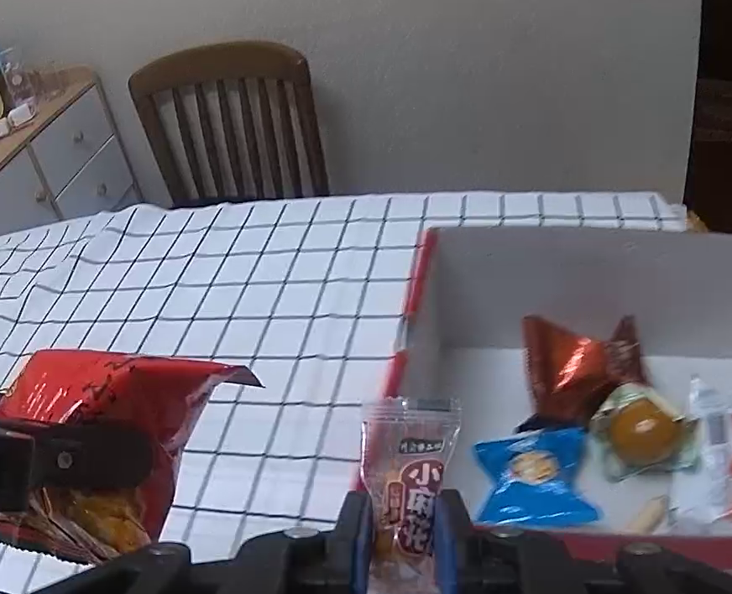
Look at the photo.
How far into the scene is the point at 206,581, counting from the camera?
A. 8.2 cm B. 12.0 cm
A. 8.2 cm
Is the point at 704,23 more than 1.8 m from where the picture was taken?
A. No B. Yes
B. Yes
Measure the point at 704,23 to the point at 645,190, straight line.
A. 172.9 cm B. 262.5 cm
A. 172.9 cm
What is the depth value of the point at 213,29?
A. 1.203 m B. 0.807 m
A. 1.203 m
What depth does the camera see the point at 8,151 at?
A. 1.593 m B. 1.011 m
B. 1.011 m
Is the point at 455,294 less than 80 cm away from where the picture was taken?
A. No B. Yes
B. Yes
